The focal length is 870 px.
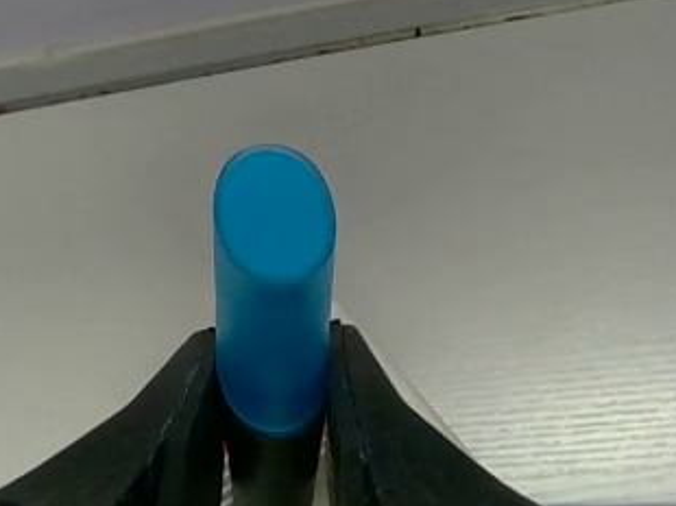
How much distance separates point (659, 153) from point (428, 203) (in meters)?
0.10

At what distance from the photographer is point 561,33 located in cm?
38.8

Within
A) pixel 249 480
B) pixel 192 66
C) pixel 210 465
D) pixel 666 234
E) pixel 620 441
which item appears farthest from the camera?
pixel 192 66

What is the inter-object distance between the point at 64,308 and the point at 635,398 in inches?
9.49

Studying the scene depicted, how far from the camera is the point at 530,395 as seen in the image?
0.33 meters

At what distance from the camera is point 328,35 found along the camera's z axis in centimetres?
41.0

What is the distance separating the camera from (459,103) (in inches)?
15.11

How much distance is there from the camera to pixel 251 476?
5.19 inches

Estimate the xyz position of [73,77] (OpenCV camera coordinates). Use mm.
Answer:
(-133, -88, 426)

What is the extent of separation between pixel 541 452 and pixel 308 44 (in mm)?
214

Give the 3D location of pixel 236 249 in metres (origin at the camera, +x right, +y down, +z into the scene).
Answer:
(-0.012, 0.000, 0.103)

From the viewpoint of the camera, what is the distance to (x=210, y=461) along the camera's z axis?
89 millimetres

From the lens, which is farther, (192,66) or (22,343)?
(192,66)

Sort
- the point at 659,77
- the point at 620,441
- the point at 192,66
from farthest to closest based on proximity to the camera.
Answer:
the point at 192,66
the point at 659,77
the point at 620,441

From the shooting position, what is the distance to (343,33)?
409mm

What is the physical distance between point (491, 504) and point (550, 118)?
0.32 m

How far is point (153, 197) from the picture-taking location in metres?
0.39

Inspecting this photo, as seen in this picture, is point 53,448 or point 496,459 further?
point 53,448

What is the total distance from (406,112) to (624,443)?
0.17m

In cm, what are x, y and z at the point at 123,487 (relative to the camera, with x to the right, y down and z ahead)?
(-2.0, 2.2, 8.1)

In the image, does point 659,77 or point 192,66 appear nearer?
point 659,77

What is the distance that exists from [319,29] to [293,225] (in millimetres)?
325

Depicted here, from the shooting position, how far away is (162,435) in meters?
0.10
